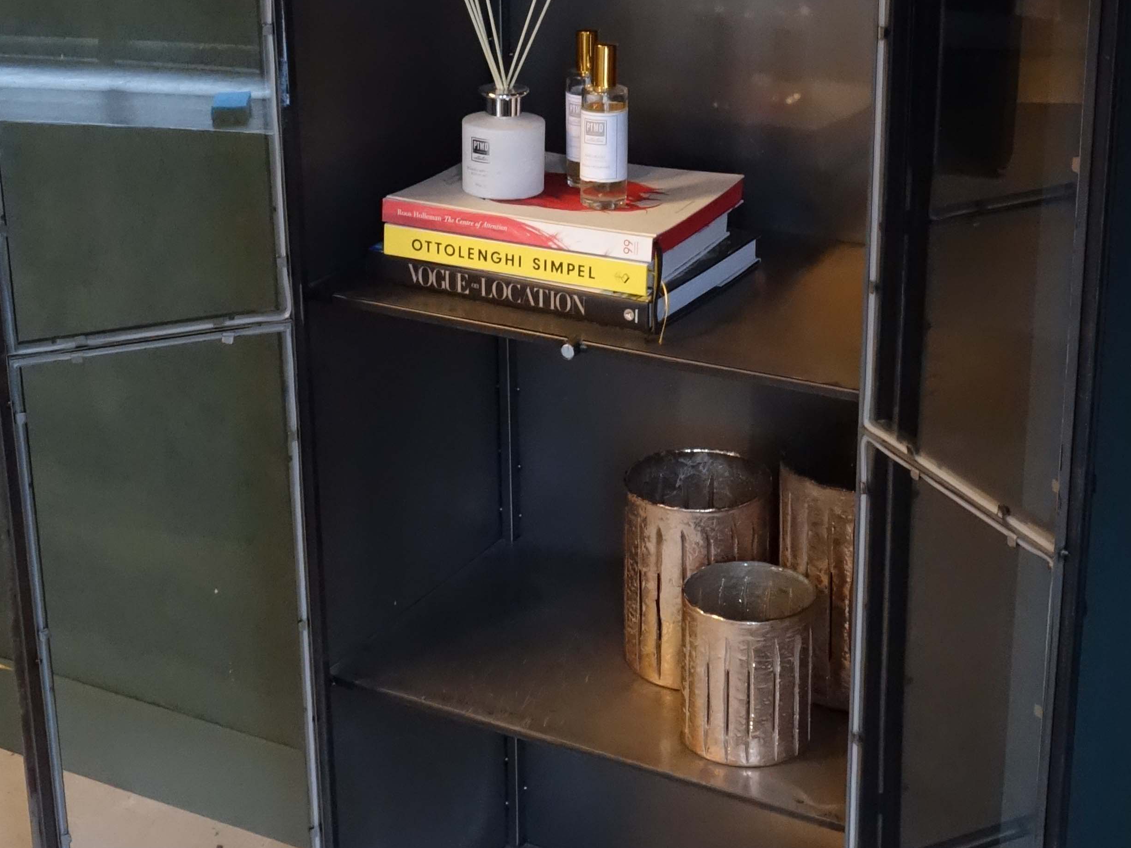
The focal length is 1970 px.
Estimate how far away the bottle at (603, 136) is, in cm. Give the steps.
Opposite edges: (606, 44), (602, 210)
Actual span: about 15.0 cm
Span in the image = sqrt((606 - 602)^2 + (210 - 44)^2) = 166 px
Depth = focal length * actual span / span in the image = 1970 * 15.0 / 166 = 178.0 cm
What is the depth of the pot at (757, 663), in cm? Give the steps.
Opposite edges: (752, 561), (739, 766)
Actual span: about 19.2 cm
Span in the image = sqrt((752 - 739)^2 + (766 - 561)^2) = 205 px
Depth = focal length * actual span / span in the image = 1970 * 19.2 / 205 = 184.5 cm
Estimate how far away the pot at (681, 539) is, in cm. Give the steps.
Opposite edges: (678, 449), (678, 689)
Actual span: about 23.9 cm
Span in the image = 689 - 449 = 240 px
Depth = focal length * actual span / span in the image = 1970 * 23.9 / 240 = 196.2 cm
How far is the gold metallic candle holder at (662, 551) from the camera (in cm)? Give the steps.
Opposite edges: (675, 449), (675, 690)
Actual span: about 24.0 cm
Span in the image = 690 - 449 = 241 px
Depth = focal length * actual span / span in the image = 1970 * 24.0 / 241 = 196.2 cm
